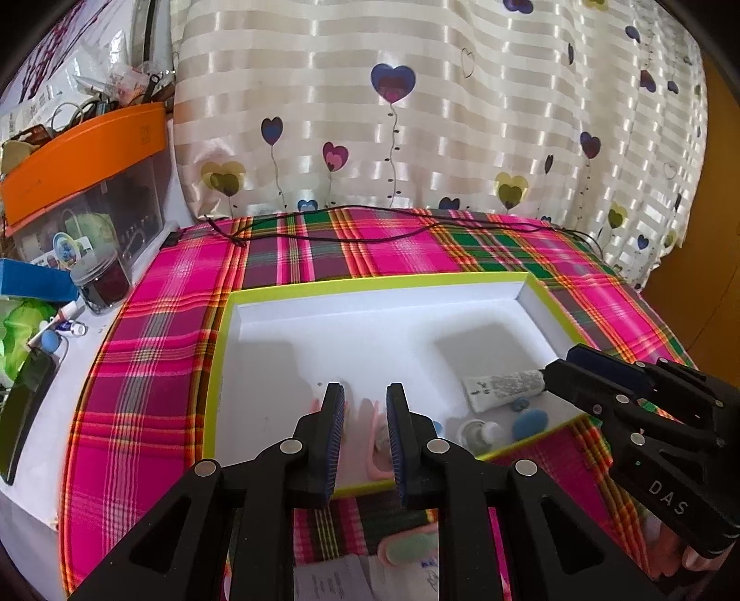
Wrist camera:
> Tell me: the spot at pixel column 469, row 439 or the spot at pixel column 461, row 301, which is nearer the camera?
spot at pixel column 469, row 439
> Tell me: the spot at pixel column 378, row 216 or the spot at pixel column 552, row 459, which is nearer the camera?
spot at pixel column 552, row 459
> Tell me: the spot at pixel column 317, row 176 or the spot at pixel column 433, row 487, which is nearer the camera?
spot at pixel column 433, row 487
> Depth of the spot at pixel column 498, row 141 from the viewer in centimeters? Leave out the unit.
40.3
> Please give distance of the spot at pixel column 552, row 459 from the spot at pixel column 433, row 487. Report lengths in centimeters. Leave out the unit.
15.0
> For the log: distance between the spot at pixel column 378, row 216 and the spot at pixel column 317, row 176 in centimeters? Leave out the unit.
12.3
